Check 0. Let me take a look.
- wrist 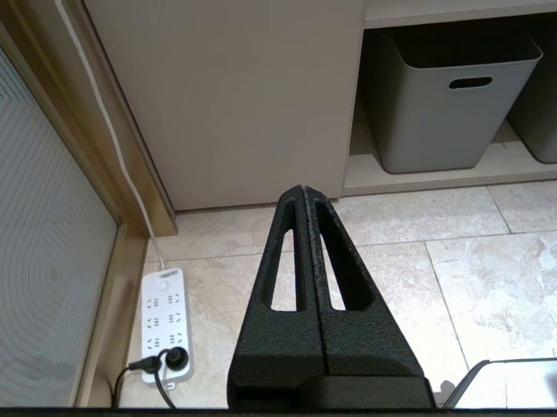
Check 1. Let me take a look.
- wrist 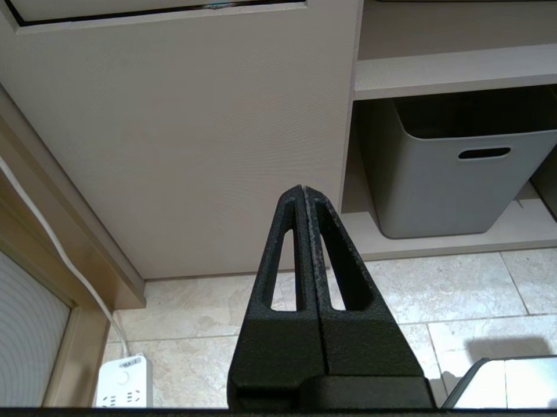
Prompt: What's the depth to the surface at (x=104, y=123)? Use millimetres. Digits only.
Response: 477

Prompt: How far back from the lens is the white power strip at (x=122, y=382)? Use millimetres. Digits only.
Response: 675

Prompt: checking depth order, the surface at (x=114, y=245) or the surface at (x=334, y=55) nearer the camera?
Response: surface at (x=334, y=55)

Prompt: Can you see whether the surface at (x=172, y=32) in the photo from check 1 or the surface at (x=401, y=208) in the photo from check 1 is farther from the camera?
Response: surface at (x=401, y=208) in the photo from check 1

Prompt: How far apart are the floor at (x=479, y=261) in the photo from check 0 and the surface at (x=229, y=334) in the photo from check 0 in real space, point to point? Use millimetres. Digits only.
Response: 562

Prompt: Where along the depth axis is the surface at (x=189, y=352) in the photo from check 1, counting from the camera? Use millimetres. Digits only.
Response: 741

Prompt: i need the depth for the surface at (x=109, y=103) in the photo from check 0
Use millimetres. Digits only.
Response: 619

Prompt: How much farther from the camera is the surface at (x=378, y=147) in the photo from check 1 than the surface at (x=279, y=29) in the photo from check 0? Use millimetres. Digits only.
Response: 181

